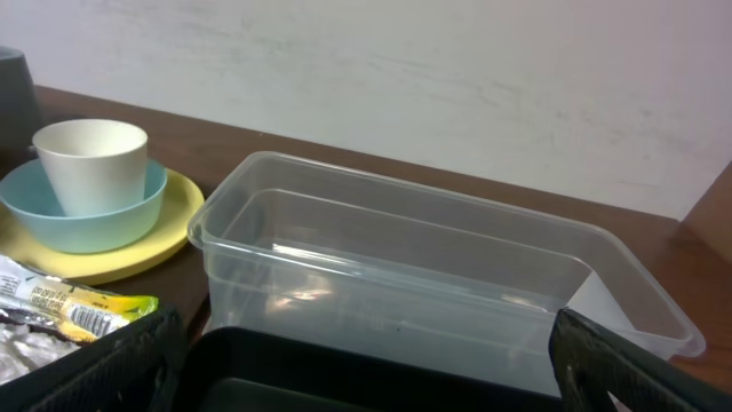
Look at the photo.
Q: What is the position of the white cup relative to the gripper's fingertip point, as x, y, z in centimeters with camera axes x forward, y left, z up?
A: (18.4, 20.4, 6.7)
